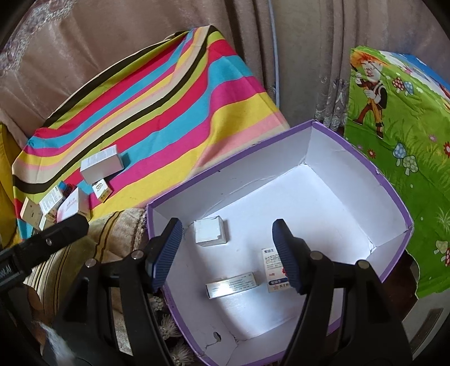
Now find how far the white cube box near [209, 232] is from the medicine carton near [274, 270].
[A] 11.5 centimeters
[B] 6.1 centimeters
A
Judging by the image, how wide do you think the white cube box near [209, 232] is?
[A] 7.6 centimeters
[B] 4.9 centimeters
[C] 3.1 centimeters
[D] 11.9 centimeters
B
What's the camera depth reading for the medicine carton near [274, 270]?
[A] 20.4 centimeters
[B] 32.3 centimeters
A
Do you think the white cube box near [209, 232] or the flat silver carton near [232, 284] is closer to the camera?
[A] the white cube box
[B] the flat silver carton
B
